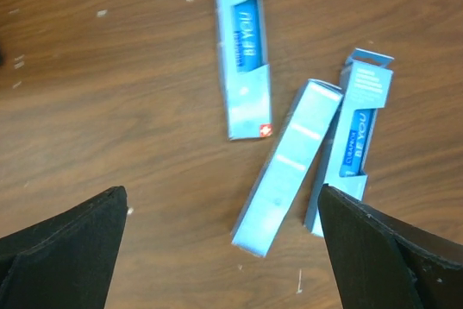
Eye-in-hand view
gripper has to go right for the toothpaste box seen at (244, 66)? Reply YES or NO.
YES

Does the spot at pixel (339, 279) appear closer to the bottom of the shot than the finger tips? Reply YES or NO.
YES

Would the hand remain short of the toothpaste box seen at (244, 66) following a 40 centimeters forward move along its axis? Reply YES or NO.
NO

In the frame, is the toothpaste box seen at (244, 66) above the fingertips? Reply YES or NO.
YES

